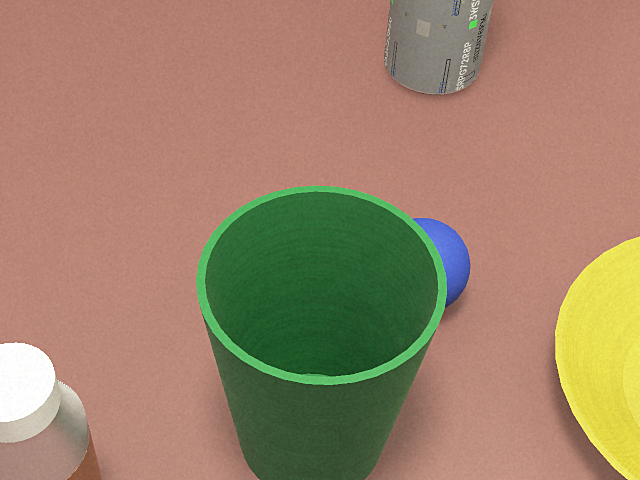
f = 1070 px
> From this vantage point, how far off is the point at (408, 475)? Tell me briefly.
0.435 metres.
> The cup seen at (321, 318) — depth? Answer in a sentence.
It's about 0.436 metres away.
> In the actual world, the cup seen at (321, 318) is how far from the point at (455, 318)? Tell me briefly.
About 0.079 metres apart.
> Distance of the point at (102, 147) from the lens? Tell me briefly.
0.546 metres from the camera.
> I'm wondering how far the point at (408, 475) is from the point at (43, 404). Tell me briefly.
Looks like 0.161 metres.
